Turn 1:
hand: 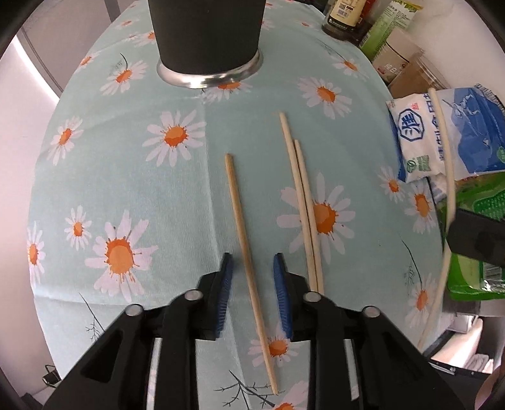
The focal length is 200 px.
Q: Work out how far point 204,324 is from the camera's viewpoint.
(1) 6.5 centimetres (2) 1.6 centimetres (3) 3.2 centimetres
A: (1)
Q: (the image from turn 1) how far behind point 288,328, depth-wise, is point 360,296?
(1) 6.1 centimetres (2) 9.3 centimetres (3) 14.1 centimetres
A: (1)
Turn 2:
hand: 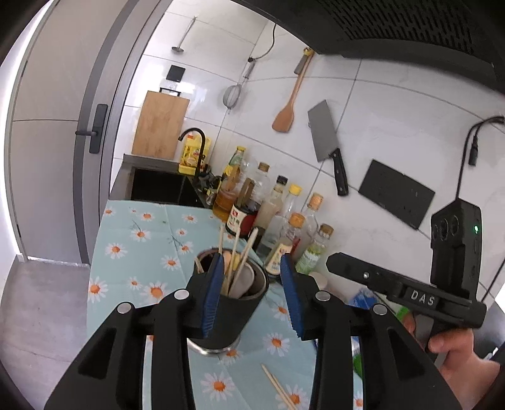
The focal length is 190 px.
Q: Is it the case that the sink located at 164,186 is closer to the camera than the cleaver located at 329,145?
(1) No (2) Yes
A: (1)
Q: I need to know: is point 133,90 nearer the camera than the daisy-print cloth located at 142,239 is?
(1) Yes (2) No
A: (2)
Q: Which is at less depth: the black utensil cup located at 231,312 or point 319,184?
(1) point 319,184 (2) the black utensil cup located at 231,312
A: (2)
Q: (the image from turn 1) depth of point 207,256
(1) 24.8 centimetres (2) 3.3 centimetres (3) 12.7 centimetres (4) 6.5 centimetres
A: (3)
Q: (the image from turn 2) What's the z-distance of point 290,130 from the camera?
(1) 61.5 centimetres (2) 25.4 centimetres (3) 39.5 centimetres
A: (1)
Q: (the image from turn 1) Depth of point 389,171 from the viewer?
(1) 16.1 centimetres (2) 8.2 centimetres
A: (1)
